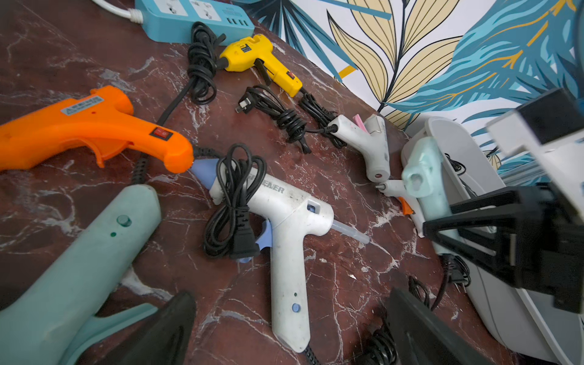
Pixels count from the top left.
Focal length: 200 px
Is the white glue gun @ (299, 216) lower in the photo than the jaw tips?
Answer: Nope.
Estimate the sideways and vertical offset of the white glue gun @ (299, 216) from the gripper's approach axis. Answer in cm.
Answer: right: 0.8, down: 4.4
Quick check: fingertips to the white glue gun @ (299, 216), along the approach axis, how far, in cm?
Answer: 12.0
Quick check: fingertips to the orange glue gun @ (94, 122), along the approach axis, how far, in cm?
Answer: 10.1
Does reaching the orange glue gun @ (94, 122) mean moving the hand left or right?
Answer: left
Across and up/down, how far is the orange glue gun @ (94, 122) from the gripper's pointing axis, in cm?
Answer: left: 15.5, up: 5.4
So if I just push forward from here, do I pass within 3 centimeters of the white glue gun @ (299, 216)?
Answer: Nope.
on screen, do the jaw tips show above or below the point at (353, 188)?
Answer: Below.
